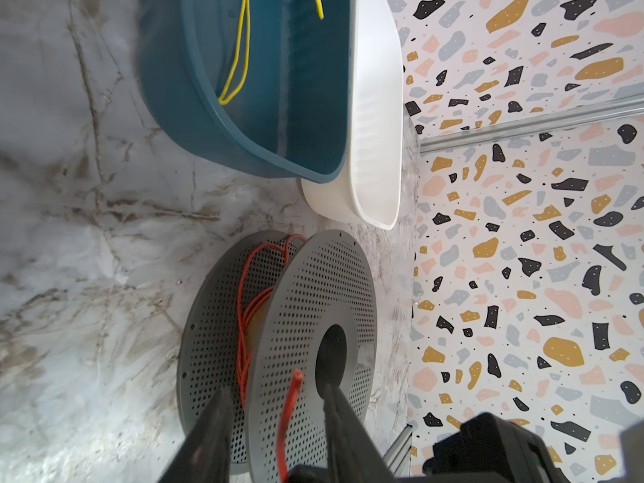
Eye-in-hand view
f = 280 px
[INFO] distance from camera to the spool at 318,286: 202 millimetres
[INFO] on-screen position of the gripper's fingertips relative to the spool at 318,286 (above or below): below
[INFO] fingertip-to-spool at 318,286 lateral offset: 29 millimetres right
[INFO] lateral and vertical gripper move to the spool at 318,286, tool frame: 29 millimetres right / 27 millimetres down
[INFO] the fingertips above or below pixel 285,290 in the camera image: below
